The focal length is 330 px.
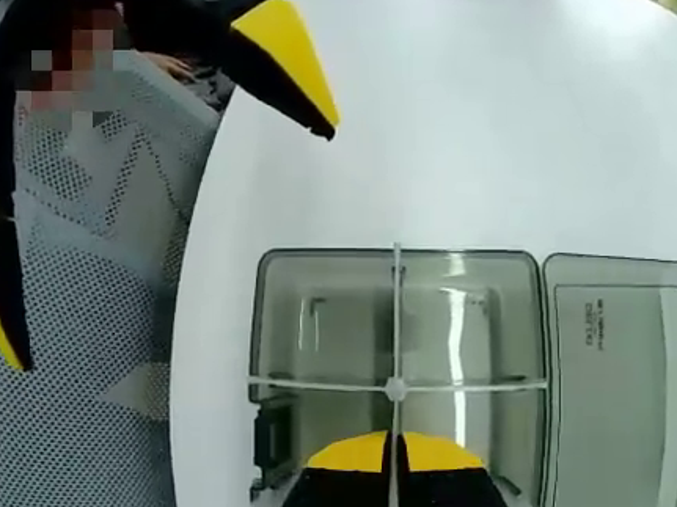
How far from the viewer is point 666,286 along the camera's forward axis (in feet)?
0.375

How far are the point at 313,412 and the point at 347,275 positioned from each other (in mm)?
72

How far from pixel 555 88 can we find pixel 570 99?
0.016 metres

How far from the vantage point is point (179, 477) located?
0.152 meters

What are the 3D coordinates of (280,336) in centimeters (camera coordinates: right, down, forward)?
(-3.2, 4.4, 17.3)

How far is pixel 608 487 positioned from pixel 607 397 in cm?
5.6

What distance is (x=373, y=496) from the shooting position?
6.2 cm

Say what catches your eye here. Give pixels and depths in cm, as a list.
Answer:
- white table (530, 109): 20.2 cm
- divider (395, 360): 14.8 cm
- open grey fixture box (325, 336): 16.7 cm

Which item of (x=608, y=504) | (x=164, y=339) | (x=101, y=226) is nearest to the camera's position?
(x=608, y=504)

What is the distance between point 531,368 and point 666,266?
0.101 metres

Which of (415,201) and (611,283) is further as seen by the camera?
(415,201)

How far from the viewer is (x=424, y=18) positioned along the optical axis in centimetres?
26.2

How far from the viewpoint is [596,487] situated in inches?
3.95

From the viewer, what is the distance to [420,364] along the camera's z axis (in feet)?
0.502

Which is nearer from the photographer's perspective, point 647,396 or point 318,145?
point 647,396

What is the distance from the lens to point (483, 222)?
0.176 meters

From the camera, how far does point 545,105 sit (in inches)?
7.92

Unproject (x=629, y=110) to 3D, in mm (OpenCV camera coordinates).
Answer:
(251, -141, 191)
